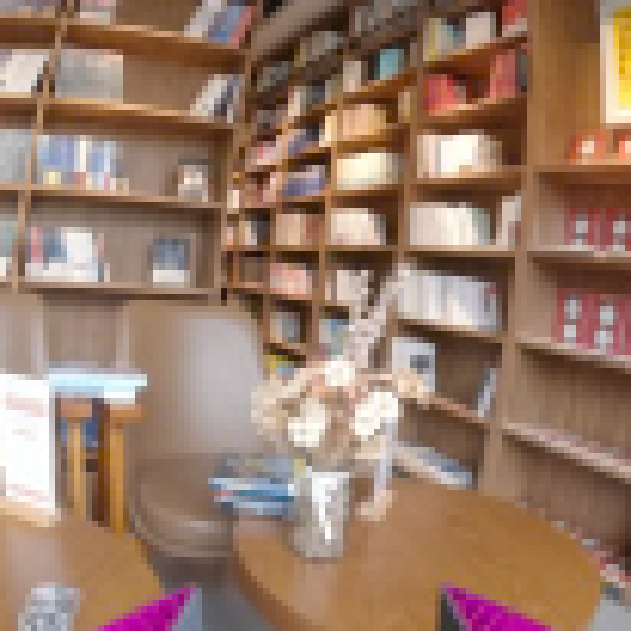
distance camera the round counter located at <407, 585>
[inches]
Its depth is about 25.9 in.
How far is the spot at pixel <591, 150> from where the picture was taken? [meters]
Maybe 2.116 m.
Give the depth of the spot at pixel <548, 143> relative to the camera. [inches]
Depth: 85.2 in.
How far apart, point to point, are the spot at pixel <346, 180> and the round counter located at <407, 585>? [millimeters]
The distance is about 3026 mm.
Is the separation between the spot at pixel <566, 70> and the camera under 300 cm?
yes
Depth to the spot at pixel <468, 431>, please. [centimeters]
260.8 cm or so.
